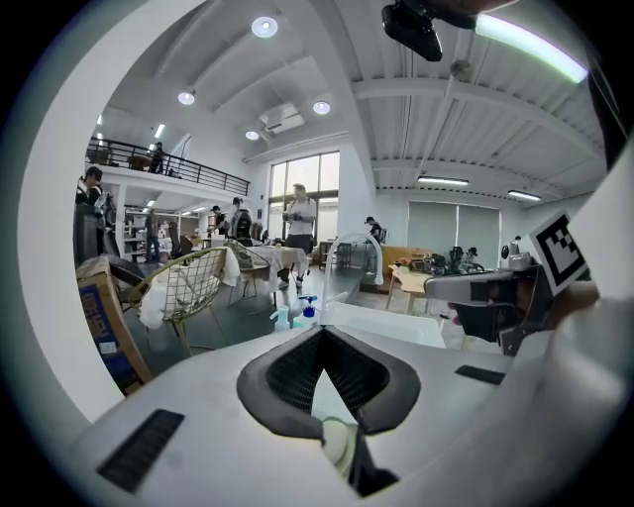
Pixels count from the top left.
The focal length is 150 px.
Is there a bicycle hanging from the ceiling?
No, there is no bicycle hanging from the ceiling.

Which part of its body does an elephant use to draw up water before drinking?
Its trunk

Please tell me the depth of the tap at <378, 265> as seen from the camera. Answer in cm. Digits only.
50

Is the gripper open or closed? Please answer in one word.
Open

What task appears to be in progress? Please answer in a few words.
Possibly handling something near a sink

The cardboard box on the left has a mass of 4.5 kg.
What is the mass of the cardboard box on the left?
The cardboard box on the left has a mass of 4.5 kg.

